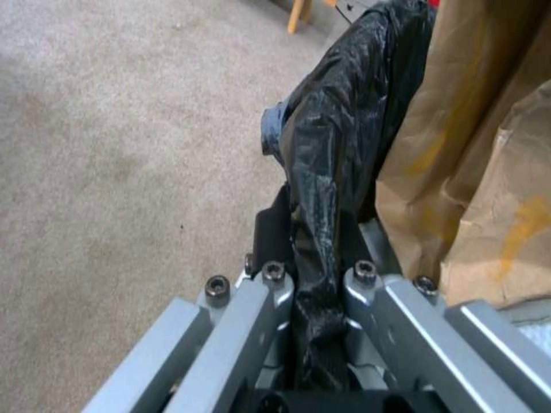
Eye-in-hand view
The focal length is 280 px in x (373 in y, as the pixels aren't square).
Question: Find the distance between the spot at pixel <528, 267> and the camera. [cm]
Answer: Around 15.2cm.

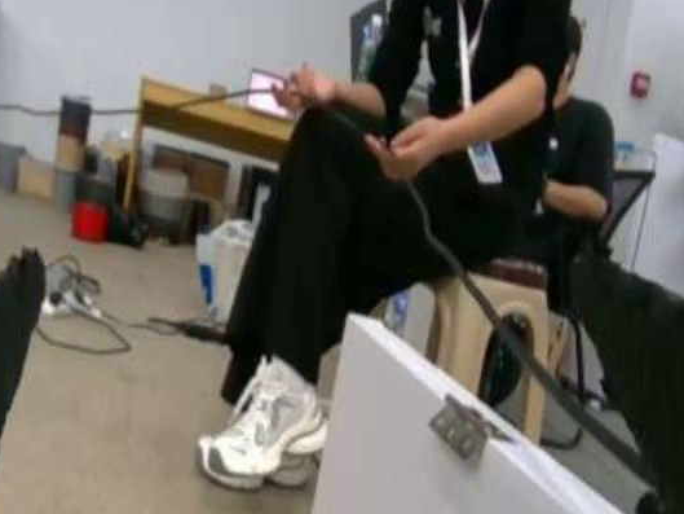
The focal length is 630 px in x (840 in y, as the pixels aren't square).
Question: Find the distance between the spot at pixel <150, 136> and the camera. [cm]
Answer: Around 473.0cm.

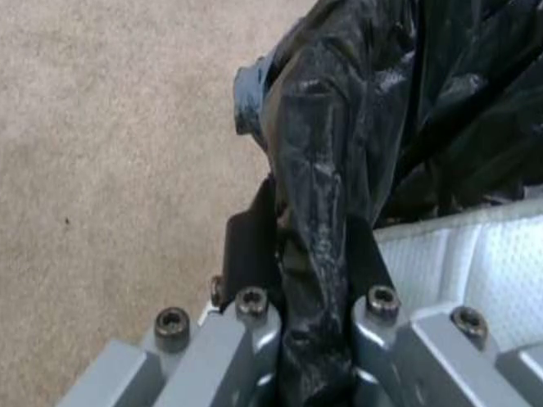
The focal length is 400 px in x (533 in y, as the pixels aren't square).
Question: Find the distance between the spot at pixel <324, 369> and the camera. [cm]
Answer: Around 9.3cm.

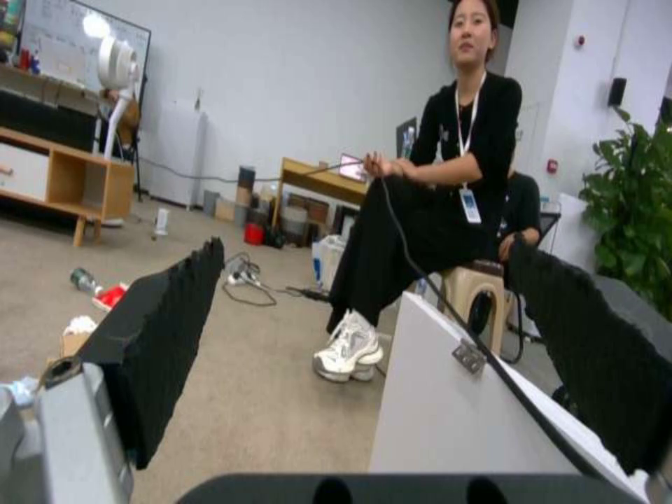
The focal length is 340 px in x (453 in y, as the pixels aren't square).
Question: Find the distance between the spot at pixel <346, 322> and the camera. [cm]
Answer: Around 117.3cm.

